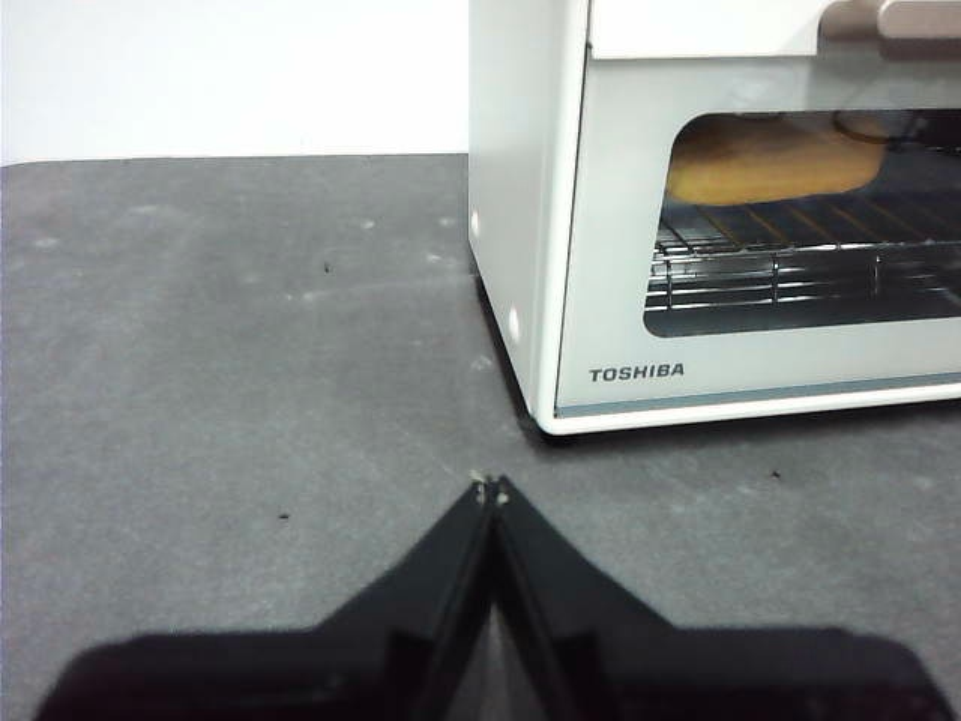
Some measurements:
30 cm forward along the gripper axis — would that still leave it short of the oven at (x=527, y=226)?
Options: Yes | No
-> No
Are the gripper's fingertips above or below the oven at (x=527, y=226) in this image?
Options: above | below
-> below
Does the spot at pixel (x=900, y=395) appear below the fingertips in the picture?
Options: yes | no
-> no
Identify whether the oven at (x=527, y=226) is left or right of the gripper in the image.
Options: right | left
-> right
